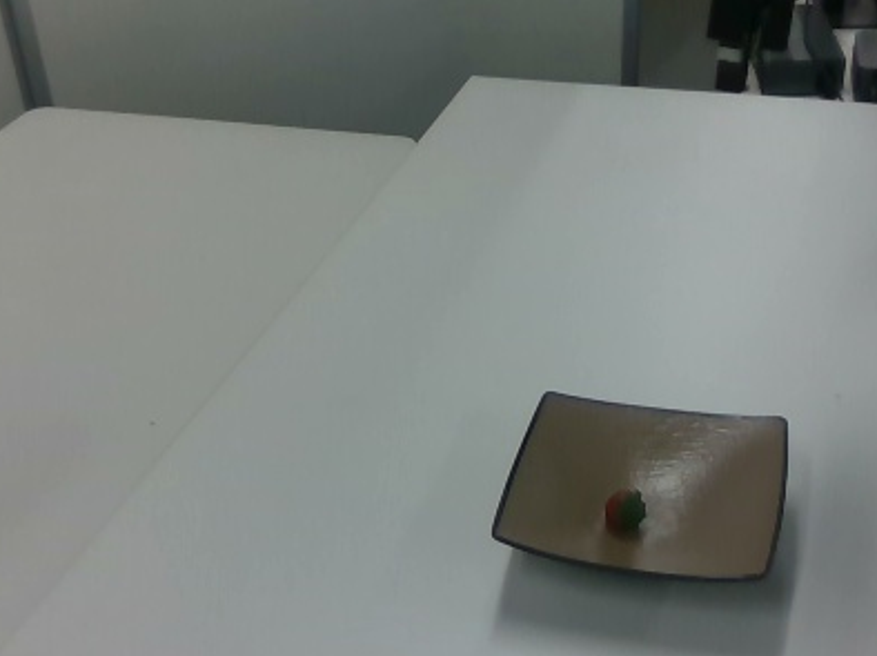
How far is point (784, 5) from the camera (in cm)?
104.7
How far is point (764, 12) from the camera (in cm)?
97.4
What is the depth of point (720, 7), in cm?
95.5
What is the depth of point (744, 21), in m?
0.954
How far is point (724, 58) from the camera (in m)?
0.990
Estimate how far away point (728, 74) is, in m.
0.995
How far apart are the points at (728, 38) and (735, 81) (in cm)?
4.3
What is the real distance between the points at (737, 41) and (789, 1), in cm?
12.1
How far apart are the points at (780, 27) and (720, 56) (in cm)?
10.1
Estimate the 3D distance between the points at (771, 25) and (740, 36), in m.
0.122
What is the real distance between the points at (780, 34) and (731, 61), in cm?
10.1
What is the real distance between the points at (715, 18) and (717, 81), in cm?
5.5
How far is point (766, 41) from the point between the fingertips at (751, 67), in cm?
4.4
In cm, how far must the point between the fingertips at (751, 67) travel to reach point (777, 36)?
4.5
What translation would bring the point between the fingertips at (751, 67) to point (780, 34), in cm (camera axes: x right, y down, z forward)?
2.8, -3.1, 1.9
